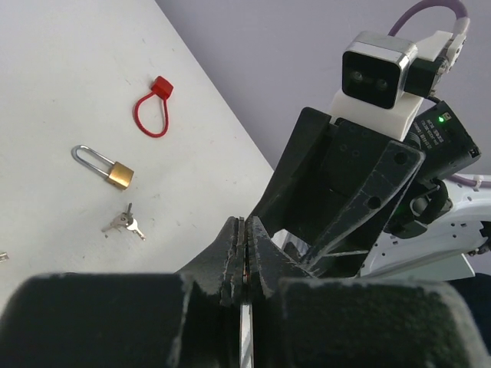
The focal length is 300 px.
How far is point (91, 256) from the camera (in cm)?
30.8
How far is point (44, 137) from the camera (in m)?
0.328
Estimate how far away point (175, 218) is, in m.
0.428
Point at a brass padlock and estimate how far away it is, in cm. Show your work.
Location: (120, 175)
Edge pixels: (75, 147), (130, 182)
Apparent size = √((130 − 75)² + (182 − 147)²) = 65 px
Actual size ≈ 7.4 cm
Depth = focal length × actual size ÷ apparent size = 300 × 7.4 ÷ 65 = 34.2 cm
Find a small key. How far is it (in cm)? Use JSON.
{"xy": [132, 226], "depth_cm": 36.3}
